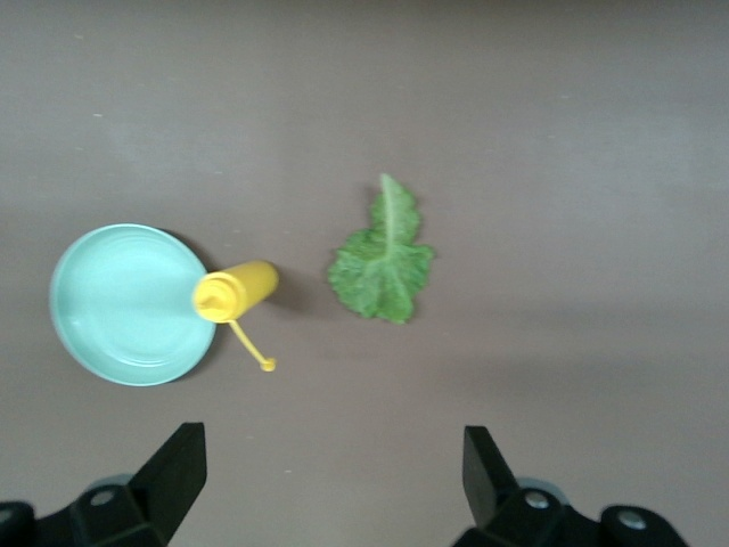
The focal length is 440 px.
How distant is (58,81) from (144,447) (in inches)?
18.28

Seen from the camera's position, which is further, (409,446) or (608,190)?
(409,446)

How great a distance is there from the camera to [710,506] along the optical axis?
563mm

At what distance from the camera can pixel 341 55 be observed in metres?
0.50

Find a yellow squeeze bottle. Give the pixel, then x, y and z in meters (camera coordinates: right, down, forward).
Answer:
[234, 290], at (-0.119, 0.013, 0.395)

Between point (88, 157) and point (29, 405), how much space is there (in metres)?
0.33

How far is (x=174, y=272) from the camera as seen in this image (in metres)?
0.54

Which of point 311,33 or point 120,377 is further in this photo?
point 120,377

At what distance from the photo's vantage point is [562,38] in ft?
1.61

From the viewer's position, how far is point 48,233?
54.0 cm

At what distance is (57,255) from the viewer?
0.54 meters

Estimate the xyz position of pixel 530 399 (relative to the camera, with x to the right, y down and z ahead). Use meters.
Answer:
(0.204, 0.156, 0.551)

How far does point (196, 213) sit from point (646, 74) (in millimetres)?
544

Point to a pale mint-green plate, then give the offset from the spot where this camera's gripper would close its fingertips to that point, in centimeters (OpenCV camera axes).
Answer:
(114, 303), offset (-30.4, -2.5, 38.1)

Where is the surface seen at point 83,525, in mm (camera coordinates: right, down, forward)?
(-62, 55, 96)

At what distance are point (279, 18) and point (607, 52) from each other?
372 mm

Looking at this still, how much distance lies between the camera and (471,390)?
0.55 meters

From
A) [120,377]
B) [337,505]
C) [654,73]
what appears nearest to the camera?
[654,73]

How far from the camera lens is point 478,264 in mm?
529
